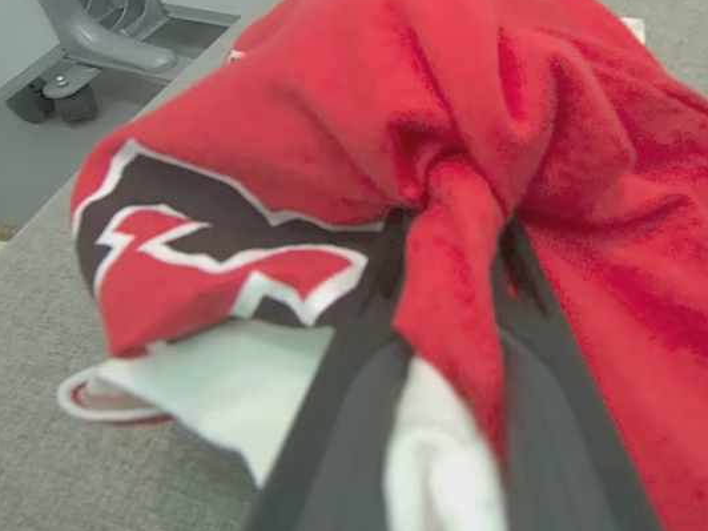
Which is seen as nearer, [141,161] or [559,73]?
[559,73]

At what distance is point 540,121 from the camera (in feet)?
0.300

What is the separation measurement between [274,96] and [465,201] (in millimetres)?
38

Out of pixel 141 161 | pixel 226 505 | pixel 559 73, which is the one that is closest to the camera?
pixel 559 73

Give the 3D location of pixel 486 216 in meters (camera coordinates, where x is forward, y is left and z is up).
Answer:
(0.092, -0.019, 0.007)

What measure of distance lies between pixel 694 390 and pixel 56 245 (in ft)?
0.729

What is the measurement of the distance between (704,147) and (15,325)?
21.5 cm

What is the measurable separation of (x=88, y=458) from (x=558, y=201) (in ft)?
0.494

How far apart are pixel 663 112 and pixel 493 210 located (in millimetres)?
45

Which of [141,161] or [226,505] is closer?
[141,161]

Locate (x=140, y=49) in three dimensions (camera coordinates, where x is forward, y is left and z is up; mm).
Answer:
(823, 267, 272)

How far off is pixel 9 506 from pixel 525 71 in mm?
175

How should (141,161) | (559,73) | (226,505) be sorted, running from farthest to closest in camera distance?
(226,505) > (141,161) > (559,73)

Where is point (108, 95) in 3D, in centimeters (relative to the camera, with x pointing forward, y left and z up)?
(88.8, 32.6, 22.9)

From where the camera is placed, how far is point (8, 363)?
21.8cm

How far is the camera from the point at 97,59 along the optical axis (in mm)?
831

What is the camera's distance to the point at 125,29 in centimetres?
90.2

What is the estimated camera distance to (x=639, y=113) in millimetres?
111

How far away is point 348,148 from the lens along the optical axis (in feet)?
0.327

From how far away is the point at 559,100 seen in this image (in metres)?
0.094

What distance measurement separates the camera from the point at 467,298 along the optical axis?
85 mm

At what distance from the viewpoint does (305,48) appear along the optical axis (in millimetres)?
102

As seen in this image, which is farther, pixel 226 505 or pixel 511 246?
pixel 226 505
